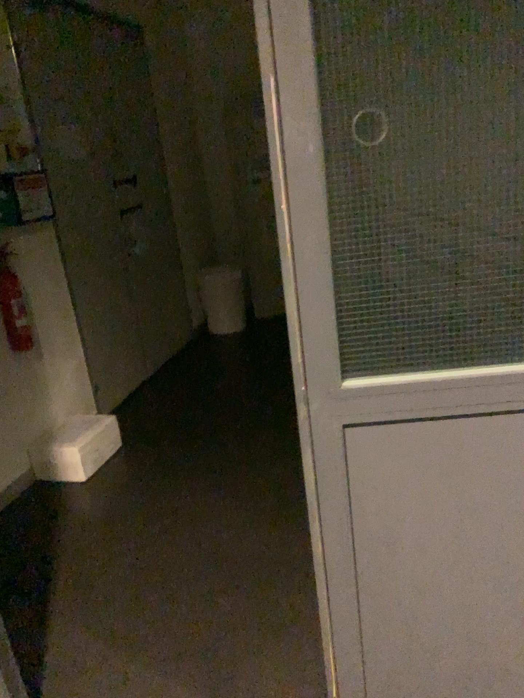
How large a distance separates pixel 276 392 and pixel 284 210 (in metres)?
2.79

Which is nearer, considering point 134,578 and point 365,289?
point 365,289

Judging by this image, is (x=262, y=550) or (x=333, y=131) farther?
(x=262, y=550)

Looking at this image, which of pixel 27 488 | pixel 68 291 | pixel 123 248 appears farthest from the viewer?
pixel 123 248

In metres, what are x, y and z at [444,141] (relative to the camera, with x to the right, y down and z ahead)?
(0.32, -0.35, 1.02)

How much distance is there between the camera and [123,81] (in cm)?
412

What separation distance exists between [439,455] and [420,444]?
0.16 feet

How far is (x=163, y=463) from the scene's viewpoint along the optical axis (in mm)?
3066

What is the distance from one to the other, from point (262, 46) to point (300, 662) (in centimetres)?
169

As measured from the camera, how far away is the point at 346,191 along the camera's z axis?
106 centimetres

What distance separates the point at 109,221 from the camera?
386cm

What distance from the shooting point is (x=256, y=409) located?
140 inches

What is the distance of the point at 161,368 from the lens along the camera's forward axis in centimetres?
450

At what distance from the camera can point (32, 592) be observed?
2178 mm

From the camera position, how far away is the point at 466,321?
3.73ft

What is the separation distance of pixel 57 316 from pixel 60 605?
63.3 inches

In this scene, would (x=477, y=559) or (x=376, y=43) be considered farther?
(x=477, y=559)

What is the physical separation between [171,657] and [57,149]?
2.70 m

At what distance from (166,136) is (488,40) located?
4.10 m

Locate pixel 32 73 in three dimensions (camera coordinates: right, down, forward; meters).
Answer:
(-1.22, -1.44, 3.14)

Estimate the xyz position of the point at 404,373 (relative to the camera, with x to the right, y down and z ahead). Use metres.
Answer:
(0.28, 0.06, 1.17)

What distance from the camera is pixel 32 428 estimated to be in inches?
120

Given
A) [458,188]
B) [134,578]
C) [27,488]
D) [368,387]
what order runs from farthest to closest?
[27,488] → [134,578] → [368,387] → [458,188]
